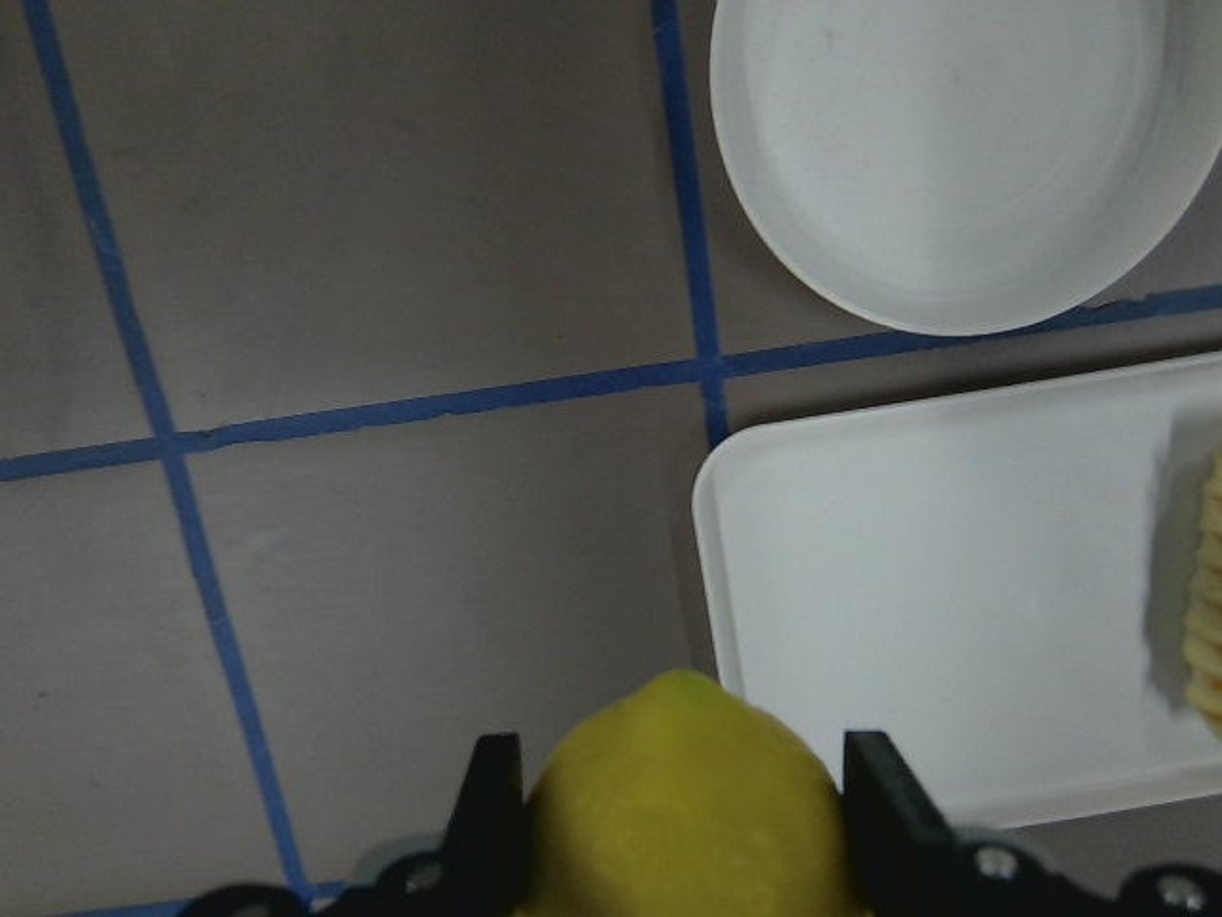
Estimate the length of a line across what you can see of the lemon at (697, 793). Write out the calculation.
True size ≈ 5.1 cm
Edges: (531, 793), (837, 793)
Size in the image = 837 − 531 = 306 px
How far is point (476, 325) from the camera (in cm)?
37.2
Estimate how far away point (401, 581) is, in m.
0.403
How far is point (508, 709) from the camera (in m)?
0.423
